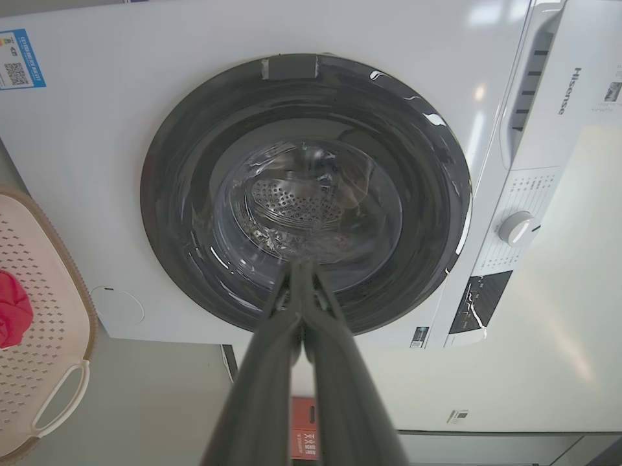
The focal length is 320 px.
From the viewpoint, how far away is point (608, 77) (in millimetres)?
391

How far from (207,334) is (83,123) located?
45.8 cm

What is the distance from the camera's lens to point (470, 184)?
448 millimetres

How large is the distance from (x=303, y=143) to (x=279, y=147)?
1.42 inches

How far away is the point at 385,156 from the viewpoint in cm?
45.0

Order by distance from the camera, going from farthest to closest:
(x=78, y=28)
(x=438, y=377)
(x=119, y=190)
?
(x=438, y=377)
(x=119, y=190)
(x=78, y=28)

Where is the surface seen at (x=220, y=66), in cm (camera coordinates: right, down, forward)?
(-11.2, -20.8, 38.5)

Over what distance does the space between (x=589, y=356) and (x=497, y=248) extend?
47.2cm

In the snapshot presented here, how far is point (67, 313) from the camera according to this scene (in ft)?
1.61

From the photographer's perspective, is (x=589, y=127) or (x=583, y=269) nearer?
(x=589, y=127)

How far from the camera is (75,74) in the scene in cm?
39.7

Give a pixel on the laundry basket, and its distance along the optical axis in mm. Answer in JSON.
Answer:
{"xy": [36, 305], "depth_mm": 476}

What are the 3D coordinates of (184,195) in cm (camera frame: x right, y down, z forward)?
(-19.2, -5.7, 48.0)

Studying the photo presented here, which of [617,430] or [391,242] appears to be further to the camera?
[617,430]

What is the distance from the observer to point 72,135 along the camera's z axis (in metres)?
0.45

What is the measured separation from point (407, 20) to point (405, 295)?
414 mm

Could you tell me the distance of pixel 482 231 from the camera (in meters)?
0.52

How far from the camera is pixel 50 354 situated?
470mm
